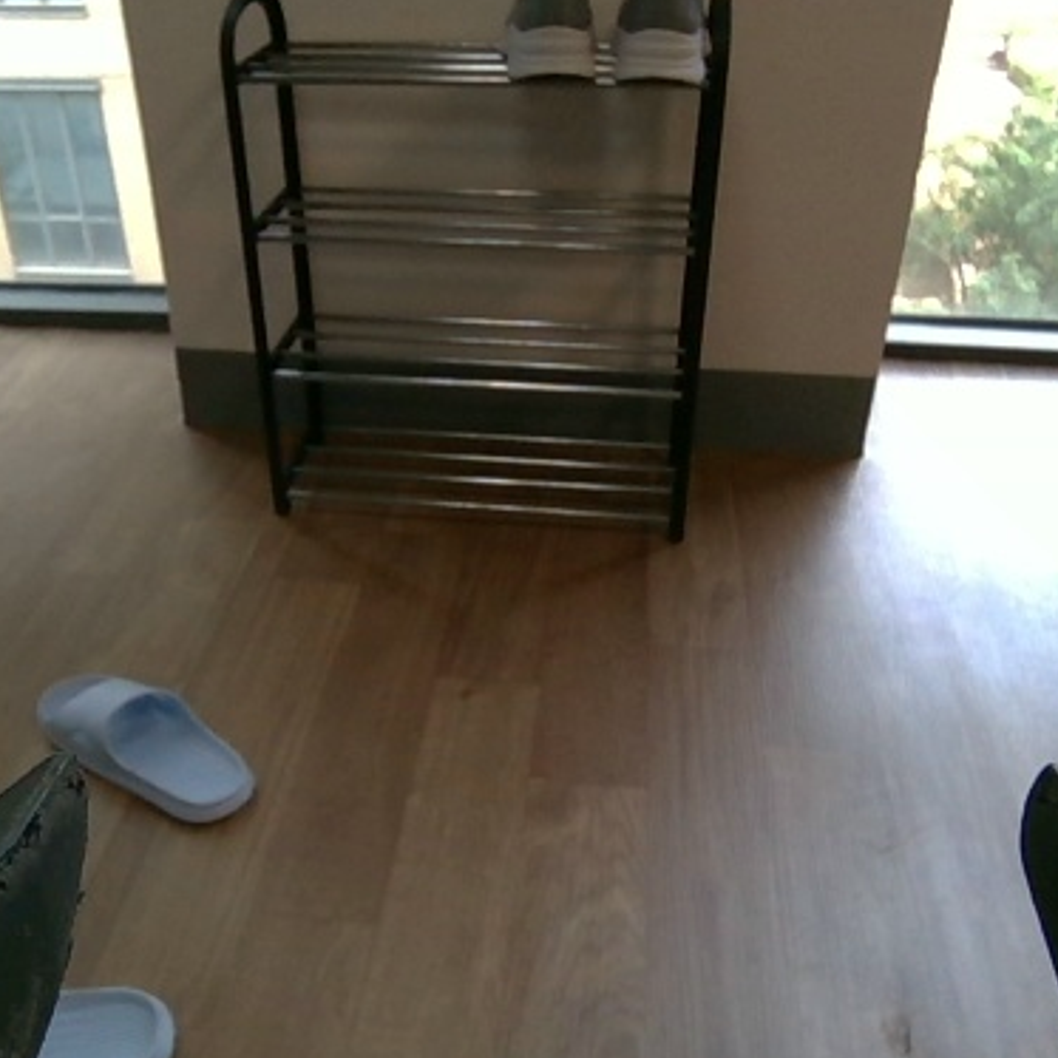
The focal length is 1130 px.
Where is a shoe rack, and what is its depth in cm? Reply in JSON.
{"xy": [327, 364], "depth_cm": 145.4}
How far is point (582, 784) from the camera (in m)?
0.944
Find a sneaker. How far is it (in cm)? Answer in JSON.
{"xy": [548, 24], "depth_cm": 112.7}
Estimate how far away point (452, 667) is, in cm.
107.5
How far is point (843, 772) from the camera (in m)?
0.951
